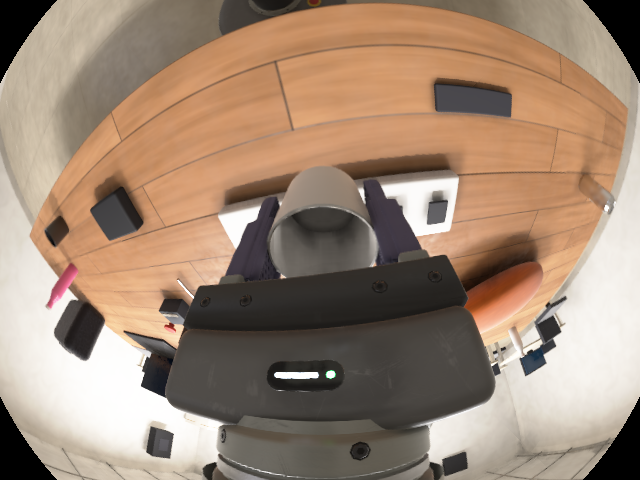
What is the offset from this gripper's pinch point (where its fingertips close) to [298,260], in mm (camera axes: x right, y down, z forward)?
(-16, 39, -12)

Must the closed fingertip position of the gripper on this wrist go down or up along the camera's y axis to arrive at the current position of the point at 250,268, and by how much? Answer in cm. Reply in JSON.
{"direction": "down", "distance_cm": 3.8}

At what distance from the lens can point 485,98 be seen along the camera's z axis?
9.26 inches

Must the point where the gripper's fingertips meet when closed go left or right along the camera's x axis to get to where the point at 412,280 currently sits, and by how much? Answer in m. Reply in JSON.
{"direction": "right", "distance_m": 0.026}

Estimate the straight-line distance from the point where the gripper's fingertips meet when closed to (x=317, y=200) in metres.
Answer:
0.056

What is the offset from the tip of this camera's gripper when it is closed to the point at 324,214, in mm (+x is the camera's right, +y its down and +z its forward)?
(1, 6, 6)

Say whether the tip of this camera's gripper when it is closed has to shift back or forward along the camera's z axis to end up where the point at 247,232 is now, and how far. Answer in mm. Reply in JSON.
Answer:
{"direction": "back", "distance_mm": 35}

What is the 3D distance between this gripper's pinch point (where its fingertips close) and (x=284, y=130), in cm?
22.9

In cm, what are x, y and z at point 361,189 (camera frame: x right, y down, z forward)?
(6.8, -8.3, 34.3)

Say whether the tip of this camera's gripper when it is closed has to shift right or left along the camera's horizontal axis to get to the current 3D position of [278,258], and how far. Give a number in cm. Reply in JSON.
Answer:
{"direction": "left", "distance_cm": 2.6}

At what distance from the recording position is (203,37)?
60.7 centimetres

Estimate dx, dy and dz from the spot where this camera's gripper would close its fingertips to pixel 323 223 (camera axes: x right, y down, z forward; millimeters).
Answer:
(1, 13, 11)

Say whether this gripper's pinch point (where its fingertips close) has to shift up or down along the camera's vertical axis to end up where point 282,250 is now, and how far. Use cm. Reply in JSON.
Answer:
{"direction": "down", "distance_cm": 3.2}

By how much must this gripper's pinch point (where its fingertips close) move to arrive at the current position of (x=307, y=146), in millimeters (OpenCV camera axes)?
(-23, -129, 179)

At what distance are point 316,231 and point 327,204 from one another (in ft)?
0.244

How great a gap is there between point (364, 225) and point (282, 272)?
5.9 centimetres

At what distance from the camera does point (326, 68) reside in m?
0.247

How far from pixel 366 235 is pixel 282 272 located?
0.182 feet

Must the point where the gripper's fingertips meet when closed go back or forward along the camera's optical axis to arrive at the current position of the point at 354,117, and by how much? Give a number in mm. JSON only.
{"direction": "forward", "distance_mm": 146}

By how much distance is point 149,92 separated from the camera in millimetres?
238
